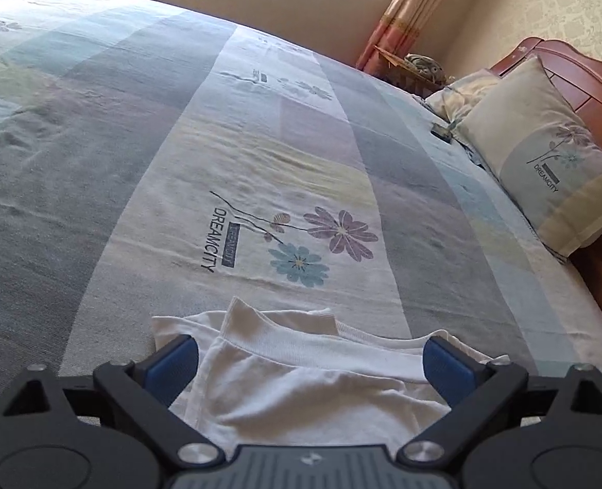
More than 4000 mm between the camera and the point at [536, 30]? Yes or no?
no

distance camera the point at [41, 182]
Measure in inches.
13.8 in

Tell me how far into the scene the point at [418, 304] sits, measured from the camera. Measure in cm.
47.3 cm

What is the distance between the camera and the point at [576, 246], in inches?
32.4 in

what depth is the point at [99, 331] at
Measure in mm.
272 mm

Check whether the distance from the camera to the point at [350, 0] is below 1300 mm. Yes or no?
no

